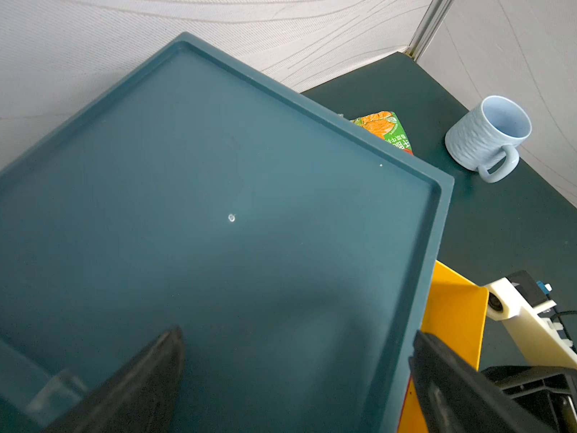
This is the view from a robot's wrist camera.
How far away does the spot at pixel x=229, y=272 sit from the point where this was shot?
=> Approximately 4.8 in
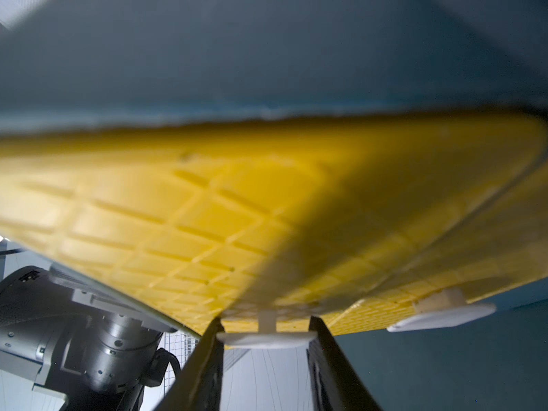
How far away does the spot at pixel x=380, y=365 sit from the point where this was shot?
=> Approximately 14.6 in
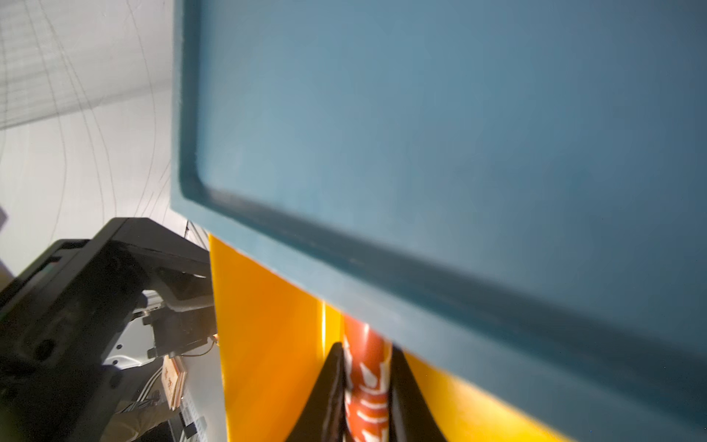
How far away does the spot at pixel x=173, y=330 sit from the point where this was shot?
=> Approximately 15.8 in
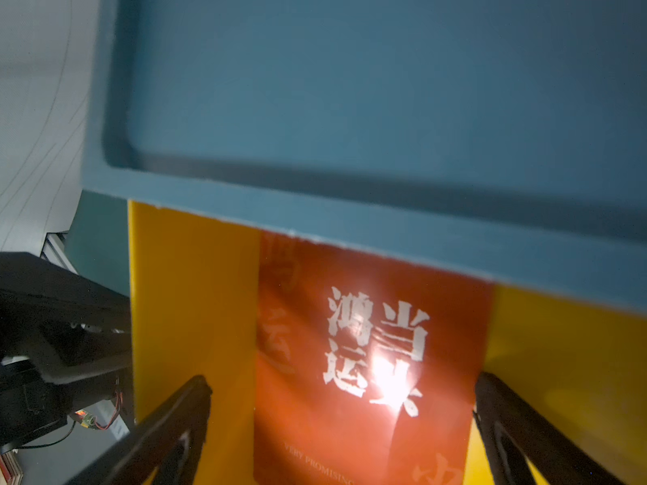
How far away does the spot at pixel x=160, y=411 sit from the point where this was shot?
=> Approximately 3.3 in
